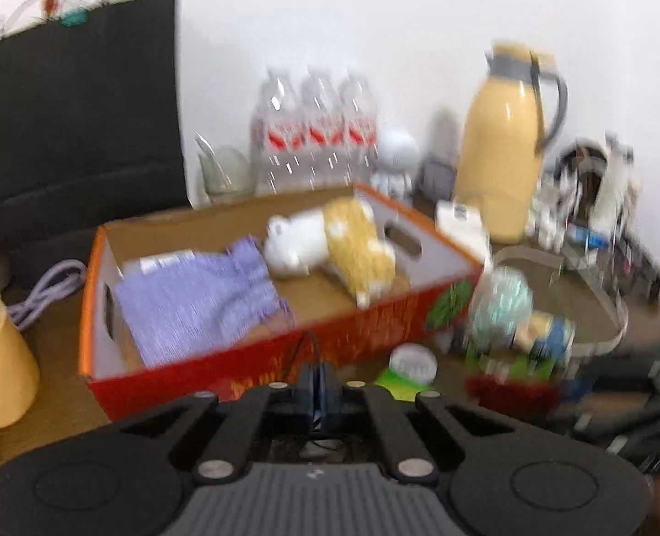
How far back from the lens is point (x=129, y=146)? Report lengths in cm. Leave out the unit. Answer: 30.5
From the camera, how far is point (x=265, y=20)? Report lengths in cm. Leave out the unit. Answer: 38.3
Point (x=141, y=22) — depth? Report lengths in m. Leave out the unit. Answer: 0.242
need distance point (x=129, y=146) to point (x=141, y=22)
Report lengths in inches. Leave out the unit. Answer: 5.5
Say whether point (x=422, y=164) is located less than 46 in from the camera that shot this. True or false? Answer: True.
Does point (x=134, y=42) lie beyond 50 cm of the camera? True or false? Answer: False.
